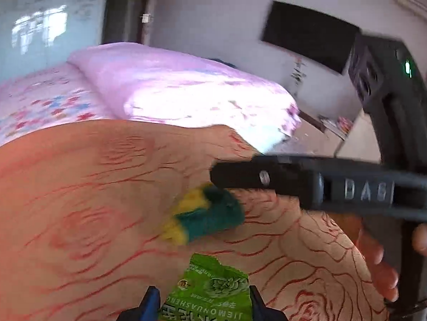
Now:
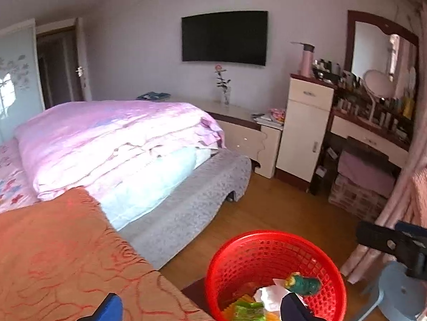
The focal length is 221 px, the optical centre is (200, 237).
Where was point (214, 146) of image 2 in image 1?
[289, 133]
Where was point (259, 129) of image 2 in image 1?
[322, 130]
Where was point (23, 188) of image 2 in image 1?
[95, 107]
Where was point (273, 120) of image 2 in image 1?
[339, 128]
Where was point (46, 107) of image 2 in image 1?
[104, 42]
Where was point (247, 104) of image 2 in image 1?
[315, 103]
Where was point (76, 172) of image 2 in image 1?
[178, 109]
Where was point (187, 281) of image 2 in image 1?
hidden
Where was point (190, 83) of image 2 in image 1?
[261, 63]
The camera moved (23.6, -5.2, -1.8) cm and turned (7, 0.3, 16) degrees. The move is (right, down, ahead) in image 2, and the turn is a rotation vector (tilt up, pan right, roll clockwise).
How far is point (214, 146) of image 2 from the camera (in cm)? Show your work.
Same point in image 1: (289, 133)
Lens distortion: too large to triangulate
Estimated depth ≈ 108.4 cm
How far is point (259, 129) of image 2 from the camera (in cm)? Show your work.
Same point in image 1: (322, 130)
Lens distortion: too large to triangulate
Estimated depth ≈ 137.7 cm
